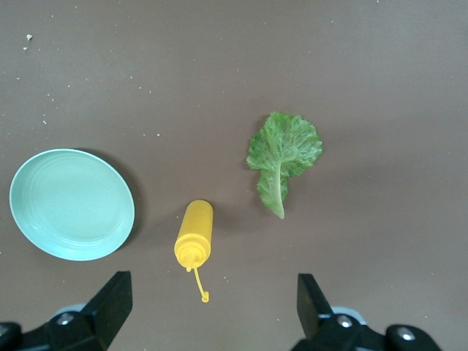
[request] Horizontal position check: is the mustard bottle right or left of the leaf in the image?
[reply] Left.
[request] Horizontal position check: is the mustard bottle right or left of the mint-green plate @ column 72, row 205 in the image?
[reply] Right.
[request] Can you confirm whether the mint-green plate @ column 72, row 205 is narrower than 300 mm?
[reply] Yes.
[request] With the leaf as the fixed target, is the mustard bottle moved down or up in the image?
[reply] Up.
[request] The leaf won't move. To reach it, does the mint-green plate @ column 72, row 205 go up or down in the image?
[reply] Up.
